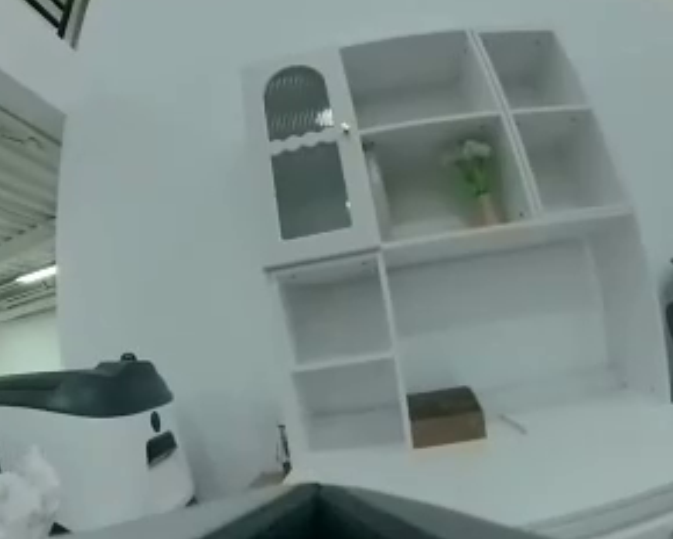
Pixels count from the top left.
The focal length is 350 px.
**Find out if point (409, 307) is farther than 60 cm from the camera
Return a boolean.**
True

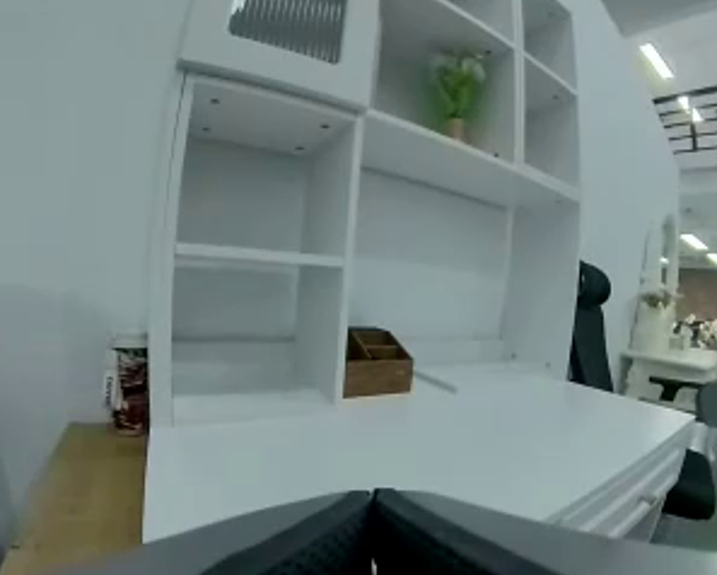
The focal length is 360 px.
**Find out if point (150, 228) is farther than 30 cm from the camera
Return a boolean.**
True

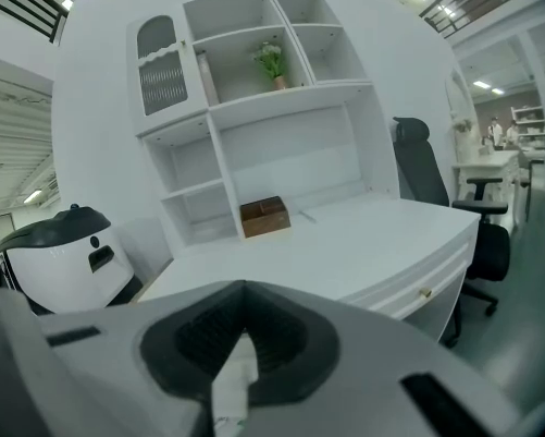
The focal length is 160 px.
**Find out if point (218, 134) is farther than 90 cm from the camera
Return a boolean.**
False

